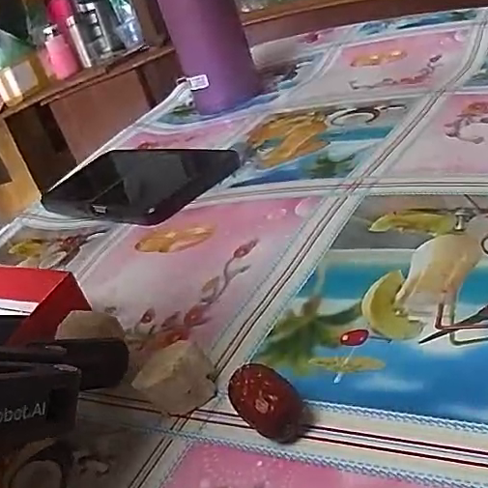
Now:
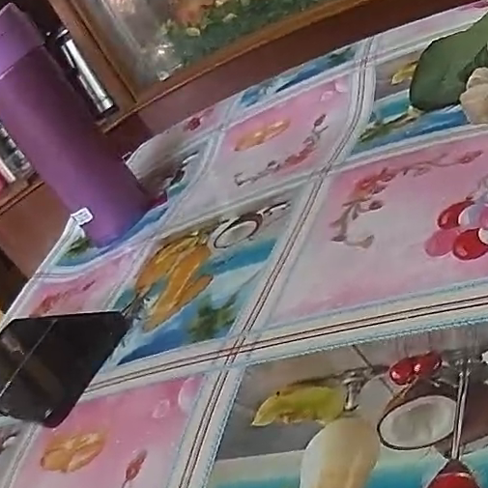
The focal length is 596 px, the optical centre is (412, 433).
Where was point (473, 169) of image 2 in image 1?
out of view
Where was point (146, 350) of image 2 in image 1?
[260, 180]
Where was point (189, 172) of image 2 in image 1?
[303, 73]
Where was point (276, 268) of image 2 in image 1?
[394, 143]
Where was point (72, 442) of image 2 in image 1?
[175, 233]
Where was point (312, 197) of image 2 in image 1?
[428, 106]
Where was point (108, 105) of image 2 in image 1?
hidden
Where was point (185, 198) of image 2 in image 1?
[299, 90]
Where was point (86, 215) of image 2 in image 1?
[202, 81]
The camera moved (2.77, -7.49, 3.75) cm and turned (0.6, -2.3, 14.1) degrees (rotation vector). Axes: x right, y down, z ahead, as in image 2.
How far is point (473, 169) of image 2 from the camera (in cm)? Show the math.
Match in image 1: out of view, so can't triangulate
Depth by eye ≈ 26.2 cm
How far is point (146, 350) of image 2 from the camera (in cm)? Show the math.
Match in image 1: (260, 180)
Lens distortion: too large to triangulate
Depth by eye ≈ 27.6 cm
